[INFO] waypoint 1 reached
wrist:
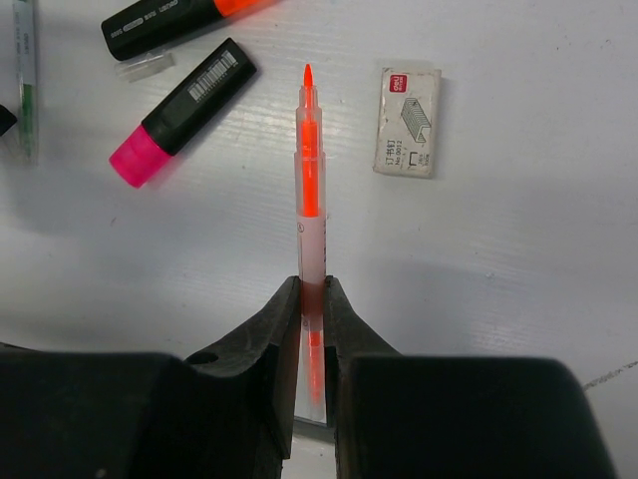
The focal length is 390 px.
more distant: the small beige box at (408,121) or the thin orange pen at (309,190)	the small beige box
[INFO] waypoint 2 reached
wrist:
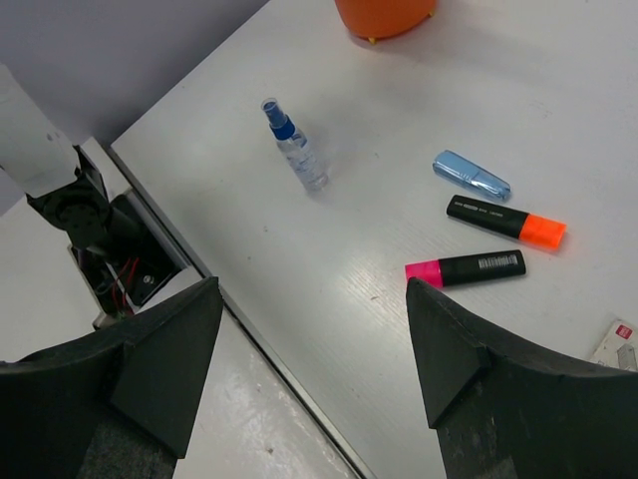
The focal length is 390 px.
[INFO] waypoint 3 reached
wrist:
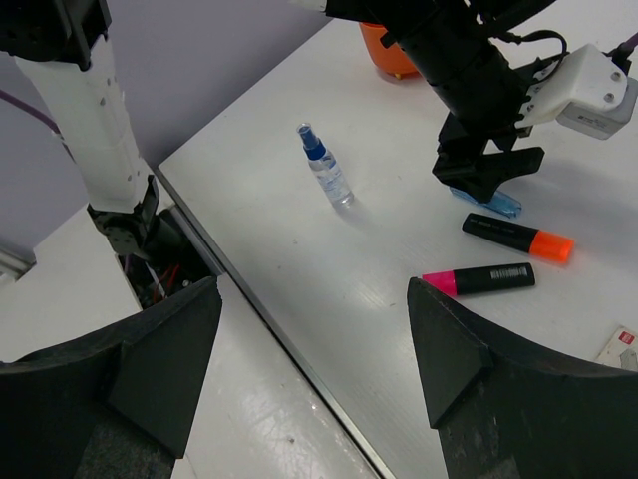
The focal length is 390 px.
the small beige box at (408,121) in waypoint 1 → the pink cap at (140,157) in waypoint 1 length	16 cm
